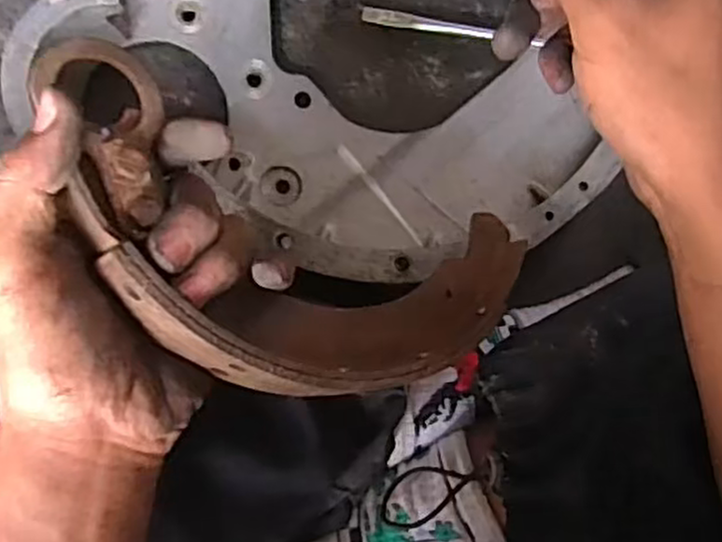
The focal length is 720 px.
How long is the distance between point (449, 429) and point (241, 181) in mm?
220

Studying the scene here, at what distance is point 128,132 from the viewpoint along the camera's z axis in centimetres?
30.4

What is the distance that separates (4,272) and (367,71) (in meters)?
0.32

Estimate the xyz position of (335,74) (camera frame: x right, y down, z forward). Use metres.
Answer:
(-0.011, -0.137, 0.535)

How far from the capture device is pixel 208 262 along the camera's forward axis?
29.9cm

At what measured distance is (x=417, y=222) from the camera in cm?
50.4

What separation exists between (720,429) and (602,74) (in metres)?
0.15

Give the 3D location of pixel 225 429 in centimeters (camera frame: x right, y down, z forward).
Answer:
(-6.1, 7.8, 36.2)

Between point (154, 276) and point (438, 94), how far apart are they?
0.998 ft

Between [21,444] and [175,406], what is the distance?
5.3 cm

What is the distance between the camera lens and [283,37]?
0.54 meters

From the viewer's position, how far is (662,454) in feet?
1.18

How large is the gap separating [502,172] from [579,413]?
0.650ft

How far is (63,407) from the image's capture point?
0.28 m

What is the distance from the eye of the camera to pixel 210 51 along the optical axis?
1.732ft

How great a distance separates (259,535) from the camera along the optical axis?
1.210 ft

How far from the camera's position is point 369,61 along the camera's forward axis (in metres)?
0.53

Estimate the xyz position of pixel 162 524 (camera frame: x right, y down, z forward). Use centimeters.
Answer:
(-8.9, 12.0, 35.4)
